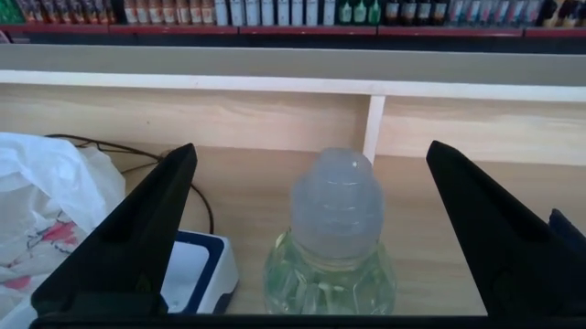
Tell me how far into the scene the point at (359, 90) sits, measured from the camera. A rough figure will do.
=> The point at (359, 90) sits about 13 in away.
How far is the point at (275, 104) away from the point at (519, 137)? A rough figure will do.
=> Best guess: 16 in.
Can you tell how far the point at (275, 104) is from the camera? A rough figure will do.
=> Roughly 20 in from the viewpoint.
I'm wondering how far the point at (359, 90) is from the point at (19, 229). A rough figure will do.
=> That's roughly 19 in.
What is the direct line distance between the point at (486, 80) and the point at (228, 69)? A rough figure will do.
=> Around 11 in, point to point.
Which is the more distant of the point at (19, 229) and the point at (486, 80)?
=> The point at (19, 229) is more distant.
